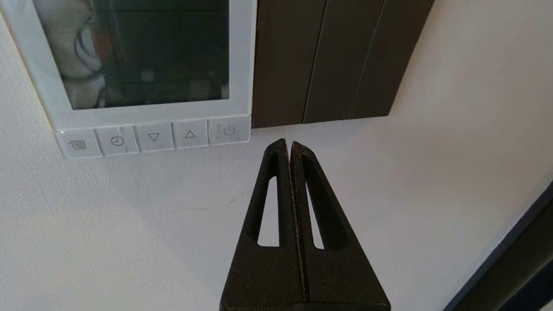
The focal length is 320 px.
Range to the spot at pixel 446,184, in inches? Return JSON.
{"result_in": 11}
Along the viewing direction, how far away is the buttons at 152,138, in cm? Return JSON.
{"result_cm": 15}
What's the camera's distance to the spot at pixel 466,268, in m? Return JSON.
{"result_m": 0.41}
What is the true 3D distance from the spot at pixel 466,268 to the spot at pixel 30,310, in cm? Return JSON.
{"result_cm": 46}
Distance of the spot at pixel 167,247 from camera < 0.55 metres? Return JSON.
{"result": true}
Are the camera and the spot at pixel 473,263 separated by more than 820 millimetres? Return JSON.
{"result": false}
